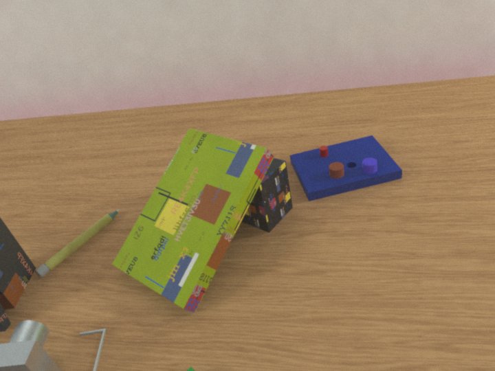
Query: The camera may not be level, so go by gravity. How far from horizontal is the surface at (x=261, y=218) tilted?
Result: about 90°
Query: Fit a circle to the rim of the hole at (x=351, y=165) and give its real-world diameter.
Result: about 1.5 centimeters
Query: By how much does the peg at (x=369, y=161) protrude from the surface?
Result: about 1.4 centimeters
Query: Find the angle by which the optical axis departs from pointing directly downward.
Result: about 54°
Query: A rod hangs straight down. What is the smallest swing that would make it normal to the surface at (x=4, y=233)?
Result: about 90°
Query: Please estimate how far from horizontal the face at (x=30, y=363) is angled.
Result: about 90°
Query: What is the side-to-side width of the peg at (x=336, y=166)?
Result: about 2.1 centimeters
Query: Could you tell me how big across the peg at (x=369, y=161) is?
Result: about 2.0 centimeters
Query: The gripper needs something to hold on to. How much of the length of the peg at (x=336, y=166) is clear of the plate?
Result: about 1.4 centimeters
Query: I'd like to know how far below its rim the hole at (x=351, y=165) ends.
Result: about 0.8 centimeters
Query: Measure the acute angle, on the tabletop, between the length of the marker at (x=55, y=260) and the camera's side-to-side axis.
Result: about 54°
